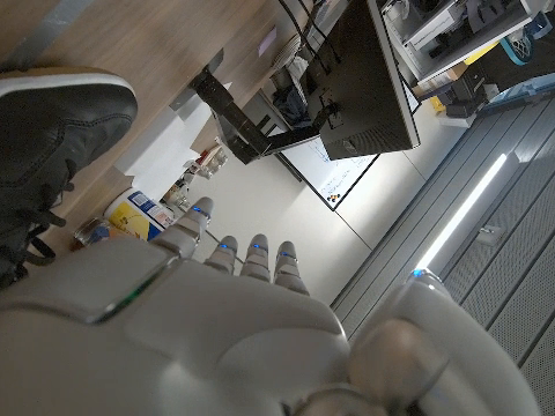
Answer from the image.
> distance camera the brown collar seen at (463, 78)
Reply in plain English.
I don't see any brown collar in this image.
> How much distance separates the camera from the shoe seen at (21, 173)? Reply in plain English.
Estimated at 0.185 m.
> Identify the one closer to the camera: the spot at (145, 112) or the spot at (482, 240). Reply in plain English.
The spot at (145, 112), I think.
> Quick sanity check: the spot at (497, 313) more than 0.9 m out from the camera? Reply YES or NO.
YES
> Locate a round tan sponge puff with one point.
This photo doesn't show any round tan sponge puff.
